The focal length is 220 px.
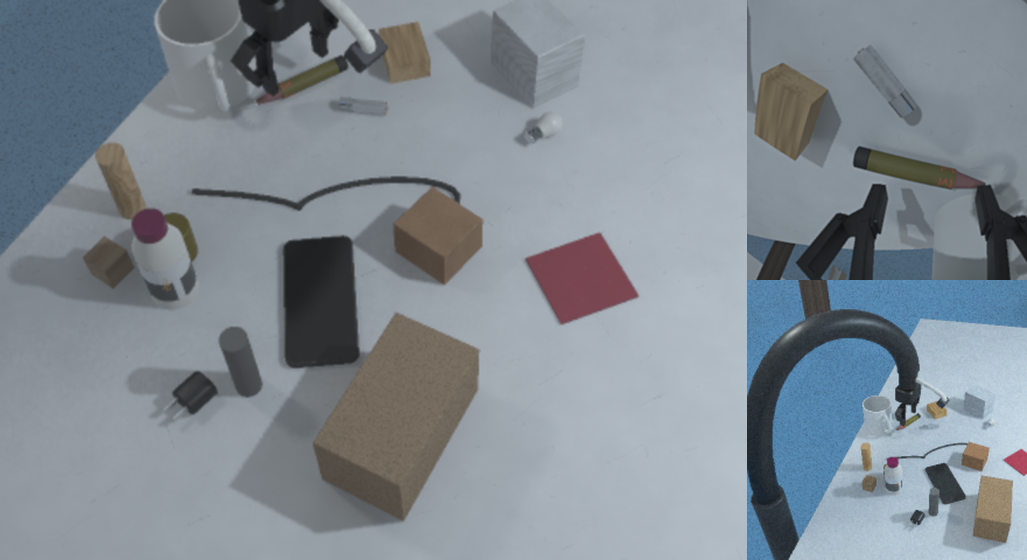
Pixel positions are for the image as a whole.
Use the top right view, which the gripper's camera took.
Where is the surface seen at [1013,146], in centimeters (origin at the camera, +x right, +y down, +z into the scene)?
(9.8, 0.6, 14.8)

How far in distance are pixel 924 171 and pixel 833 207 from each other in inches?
5.30

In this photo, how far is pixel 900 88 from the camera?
13.1cm

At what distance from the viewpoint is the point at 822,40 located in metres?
0.134

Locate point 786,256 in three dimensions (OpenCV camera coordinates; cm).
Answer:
(-108.2, 118.5, 186.6)

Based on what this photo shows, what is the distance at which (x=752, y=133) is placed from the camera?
20.3 cm

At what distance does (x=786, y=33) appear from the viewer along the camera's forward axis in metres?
0.135

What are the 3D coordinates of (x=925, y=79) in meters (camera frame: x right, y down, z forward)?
(0.025, -0.039, 0.135)

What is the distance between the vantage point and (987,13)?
3.99 inches

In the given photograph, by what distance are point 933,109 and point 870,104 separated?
0.045m

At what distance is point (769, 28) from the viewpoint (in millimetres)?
135

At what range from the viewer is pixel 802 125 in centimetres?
14.5

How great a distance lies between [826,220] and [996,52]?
26.5 centimetres

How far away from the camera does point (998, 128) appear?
142mm

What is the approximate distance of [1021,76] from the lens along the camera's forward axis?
0.384 ft
